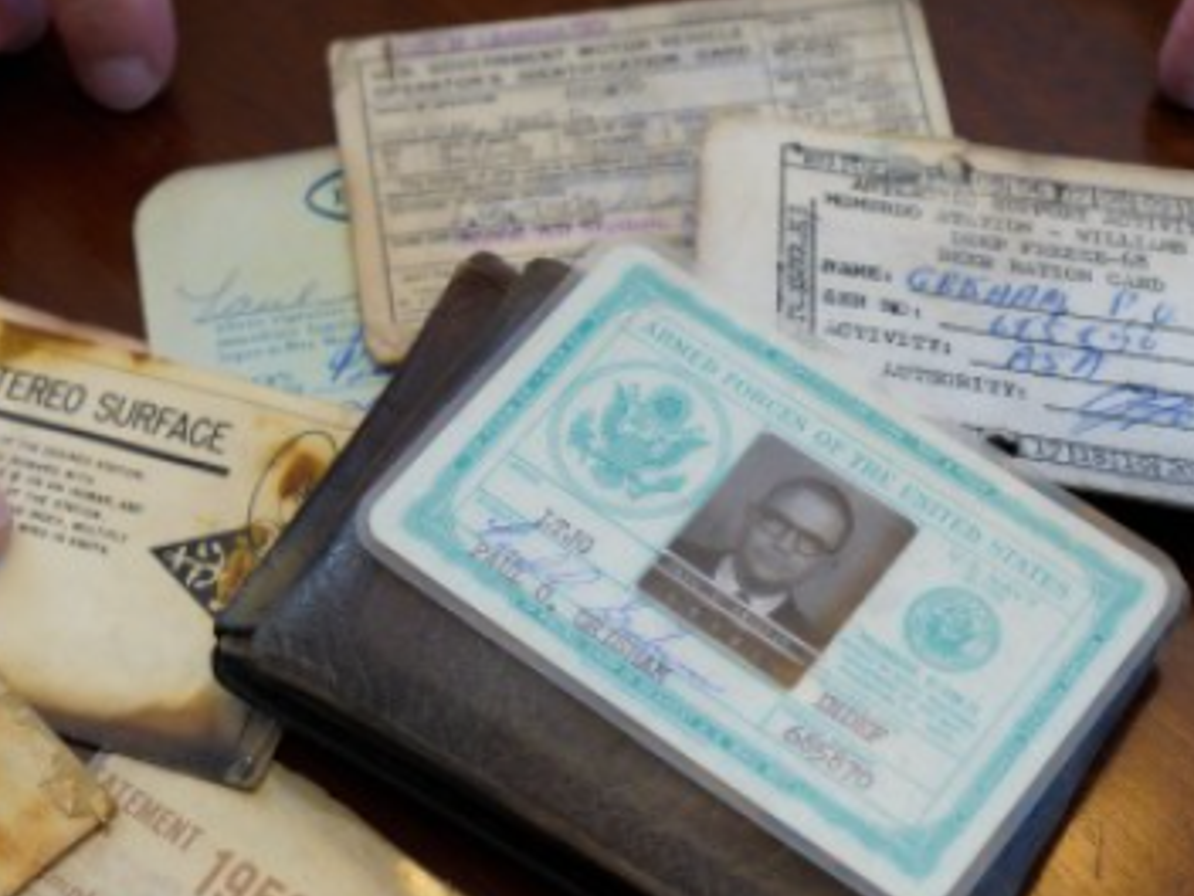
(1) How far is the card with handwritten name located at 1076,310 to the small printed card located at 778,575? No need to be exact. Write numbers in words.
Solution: six centimetres
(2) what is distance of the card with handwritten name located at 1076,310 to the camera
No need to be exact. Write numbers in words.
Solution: thirty-four centimetres
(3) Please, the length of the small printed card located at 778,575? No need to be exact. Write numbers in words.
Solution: nine centimetres
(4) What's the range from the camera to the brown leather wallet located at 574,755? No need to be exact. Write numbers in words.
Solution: thirty centimetres
